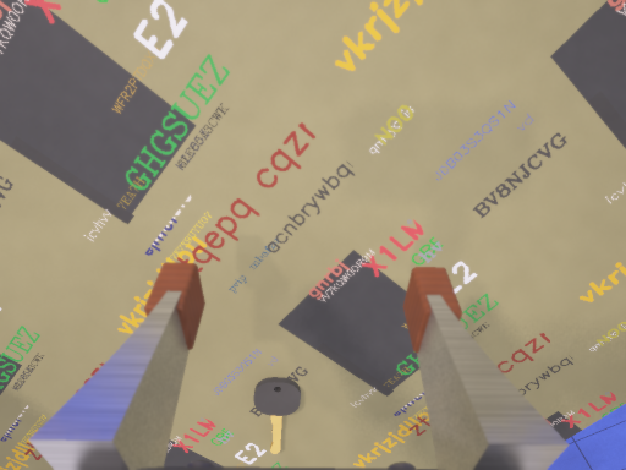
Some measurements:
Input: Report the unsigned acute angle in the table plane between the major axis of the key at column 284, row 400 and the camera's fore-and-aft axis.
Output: ~6°.
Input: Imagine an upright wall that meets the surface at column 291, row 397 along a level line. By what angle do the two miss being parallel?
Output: ~90°.
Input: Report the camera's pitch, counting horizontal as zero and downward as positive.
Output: ~64°.
